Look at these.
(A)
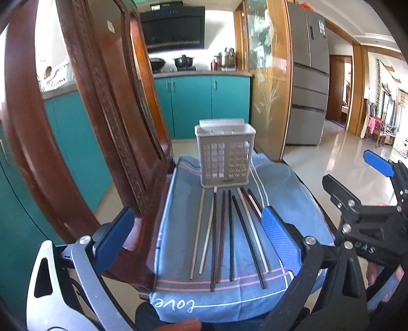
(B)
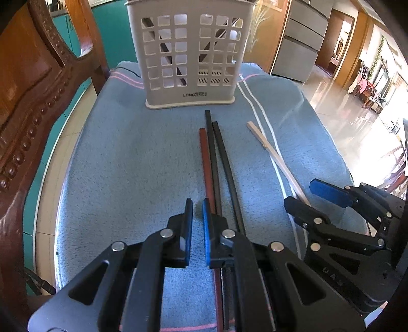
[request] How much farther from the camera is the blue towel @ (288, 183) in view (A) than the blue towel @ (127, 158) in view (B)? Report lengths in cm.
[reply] 23.5 cm
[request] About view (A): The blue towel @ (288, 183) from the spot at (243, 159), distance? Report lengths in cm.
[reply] ~16.0 cm
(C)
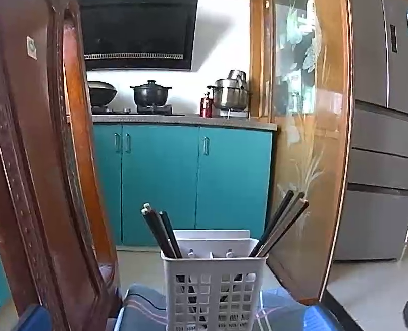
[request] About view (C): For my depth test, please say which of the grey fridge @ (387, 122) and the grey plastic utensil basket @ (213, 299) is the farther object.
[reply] the grey fridge
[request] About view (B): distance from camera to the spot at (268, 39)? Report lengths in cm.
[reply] ~63.9 cm
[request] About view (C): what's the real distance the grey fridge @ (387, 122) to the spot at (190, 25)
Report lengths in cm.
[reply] ~135.1 cm
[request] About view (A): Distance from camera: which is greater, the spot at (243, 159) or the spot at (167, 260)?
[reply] the spot at (243, 159)
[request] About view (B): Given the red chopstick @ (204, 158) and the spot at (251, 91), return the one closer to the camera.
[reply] the red chopstick @ (204, 158)
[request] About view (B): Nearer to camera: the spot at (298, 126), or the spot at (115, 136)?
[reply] the spot at (115, 136)
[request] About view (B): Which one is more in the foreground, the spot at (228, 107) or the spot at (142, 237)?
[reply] the spot at (142, 237)
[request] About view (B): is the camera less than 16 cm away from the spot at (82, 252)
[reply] yes
